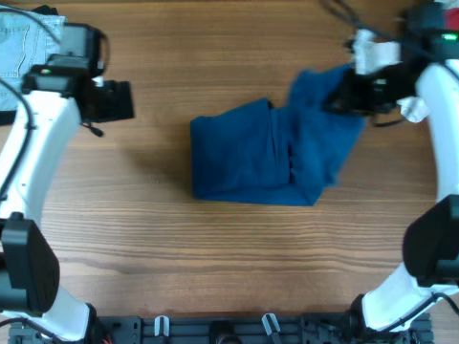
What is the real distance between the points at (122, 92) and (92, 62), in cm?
13.2
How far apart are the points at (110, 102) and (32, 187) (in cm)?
30.8
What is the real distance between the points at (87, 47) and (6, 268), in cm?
32.6
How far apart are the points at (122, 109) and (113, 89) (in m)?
0.040
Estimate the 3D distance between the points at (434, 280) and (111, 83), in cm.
55.3
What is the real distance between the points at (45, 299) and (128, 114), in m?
0.378
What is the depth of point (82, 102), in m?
0.571
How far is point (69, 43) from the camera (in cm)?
60.8
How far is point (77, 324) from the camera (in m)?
0.651
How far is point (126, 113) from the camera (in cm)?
75.8
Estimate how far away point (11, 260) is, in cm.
42.8
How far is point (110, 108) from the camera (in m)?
0.736
